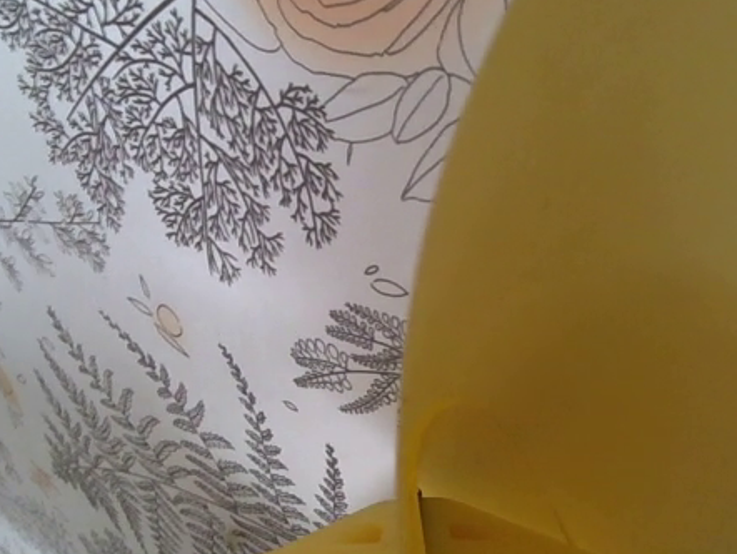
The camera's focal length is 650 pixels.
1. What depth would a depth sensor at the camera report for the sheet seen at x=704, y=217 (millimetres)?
Maybe 57 mm.
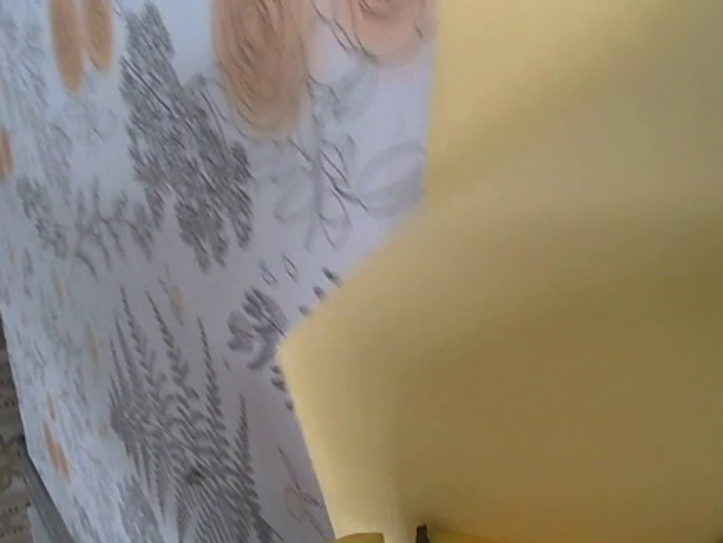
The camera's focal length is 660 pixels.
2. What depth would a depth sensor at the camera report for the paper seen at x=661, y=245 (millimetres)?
Maybe 68 mm.
